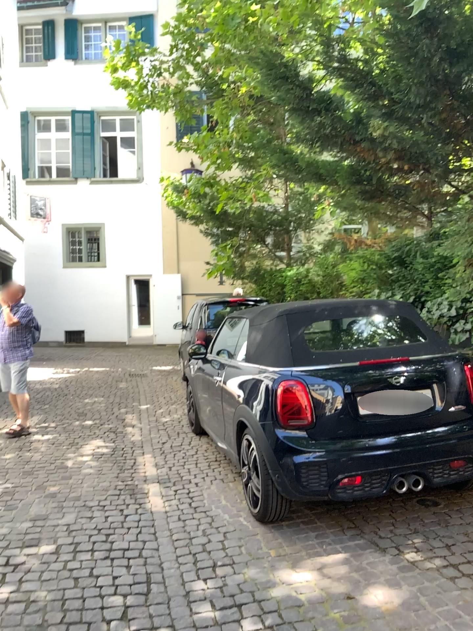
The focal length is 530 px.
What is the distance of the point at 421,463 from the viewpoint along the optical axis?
10.6 feet

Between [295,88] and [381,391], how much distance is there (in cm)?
314

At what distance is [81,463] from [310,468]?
2465 mm

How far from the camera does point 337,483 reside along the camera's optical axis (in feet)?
10.3

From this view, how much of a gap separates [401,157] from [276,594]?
151 inches

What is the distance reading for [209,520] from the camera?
3533 mm

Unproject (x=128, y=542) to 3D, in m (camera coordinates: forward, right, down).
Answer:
(3.22, -0.67, 1.40)

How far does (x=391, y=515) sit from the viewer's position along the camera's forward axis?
11.1 ft

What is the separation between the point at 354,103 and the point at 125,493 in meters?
3.79

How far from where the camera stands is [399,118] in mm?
4688

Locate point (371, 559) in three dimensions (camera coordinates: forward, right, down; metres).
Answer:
(2.86, 0.73, 1.33)

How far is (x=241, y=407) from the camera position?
377cm

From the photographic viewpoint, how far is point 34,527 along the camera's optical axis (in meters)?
3.42

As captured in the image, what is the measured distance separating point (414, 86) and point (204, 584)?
3858 millimetres

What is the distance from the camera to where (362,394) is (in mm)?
3250

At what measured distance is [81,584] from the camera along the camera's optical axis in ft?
8.88

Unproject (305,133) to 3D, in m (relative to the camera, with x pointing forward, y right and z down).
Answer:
(4.98, 0.64, -1.71)

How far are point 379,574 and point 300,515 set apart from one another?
857 millimetres
